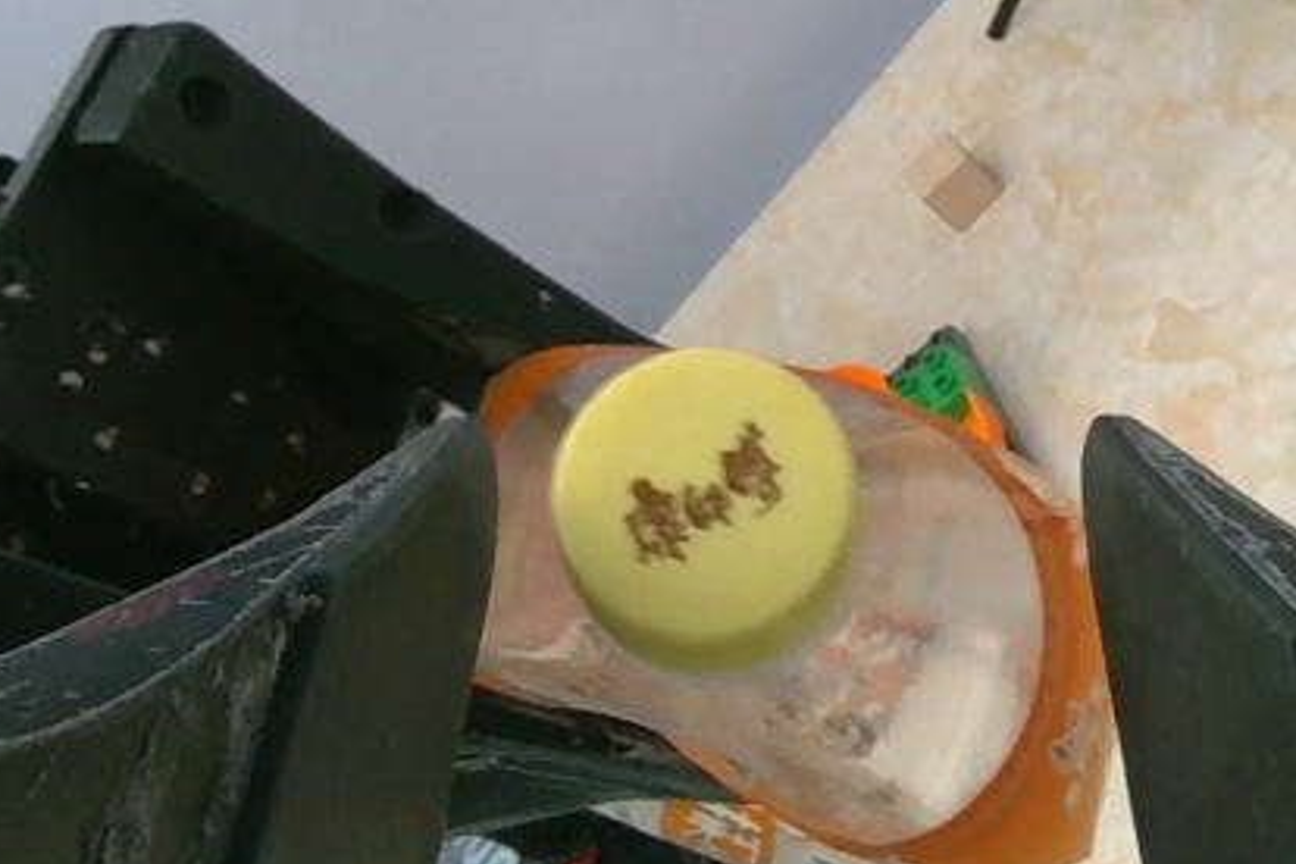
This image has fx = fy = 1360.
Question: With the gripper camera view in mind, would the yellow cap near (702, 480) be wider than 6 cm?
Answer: no

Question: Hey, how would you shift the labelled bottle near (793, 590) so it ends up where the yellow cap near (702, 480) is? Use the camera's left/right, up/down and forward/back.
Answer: left 0.8 cm; up 1.0 cm; forward 0.1 cm

